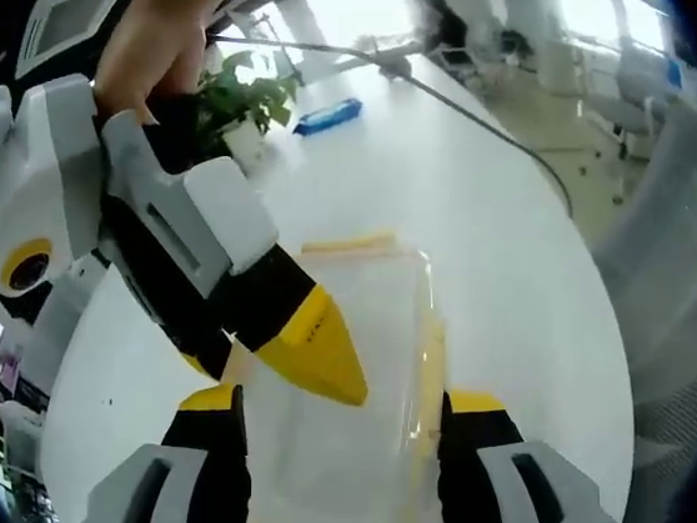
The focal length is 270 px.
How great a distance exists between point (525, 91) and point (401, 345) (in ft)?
11.308

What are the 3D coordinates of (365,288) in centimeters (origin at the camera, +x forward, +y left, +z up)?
(23.1, -1.5, -2.4)

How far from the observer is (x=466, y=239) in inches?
8.96

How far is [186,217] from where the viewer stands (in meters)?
0.060

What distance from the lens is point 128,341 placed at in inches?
12.44

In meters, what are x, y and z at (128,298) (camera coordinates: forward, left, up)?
(0.417, 0.469, -0.078)

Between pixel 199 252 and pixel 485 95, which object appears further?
pixel 485 95

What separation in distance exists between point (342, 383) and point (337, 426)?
106 millimetres

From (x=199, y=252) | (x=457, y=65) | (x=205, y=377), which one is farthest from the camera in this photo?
(x=457, y=65)

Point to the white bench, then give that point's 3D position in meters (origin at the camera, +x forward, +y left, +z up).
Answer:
[494,216], at (0.233, -0.145, 0.045)

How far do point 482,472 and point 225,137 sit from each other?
0.606 metres

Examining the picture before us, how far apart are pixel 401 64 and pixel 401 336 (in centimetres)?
93.2

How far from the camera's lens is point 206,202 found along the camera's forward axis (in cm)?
6.0

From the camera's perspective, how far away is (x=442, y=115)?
43.0 cm

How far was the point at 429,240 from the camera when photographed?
243mm

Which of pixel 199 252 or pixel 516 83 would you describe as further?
pixel 516 83

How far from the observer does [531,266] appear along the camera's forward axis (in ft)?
0.605

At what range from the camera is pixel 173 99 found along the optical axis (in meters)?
0.081
